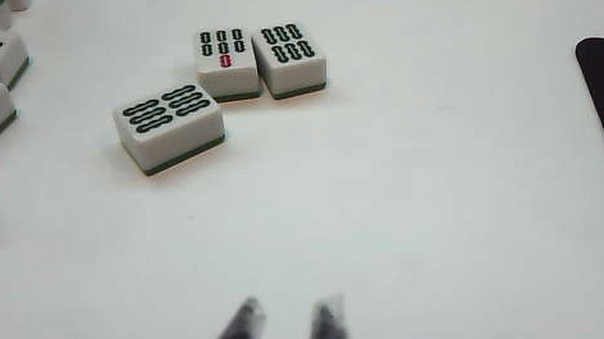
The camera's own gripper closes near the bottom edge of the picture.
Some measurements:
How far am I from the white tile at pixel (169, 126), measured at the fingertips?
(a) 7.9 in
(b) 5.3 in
a
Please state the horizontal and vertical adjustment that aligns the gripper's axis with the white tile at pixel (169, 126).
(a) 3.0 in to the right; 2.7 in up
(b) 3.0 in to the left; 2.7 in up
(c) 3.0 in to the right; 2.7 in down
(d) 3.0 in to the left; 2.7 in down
d
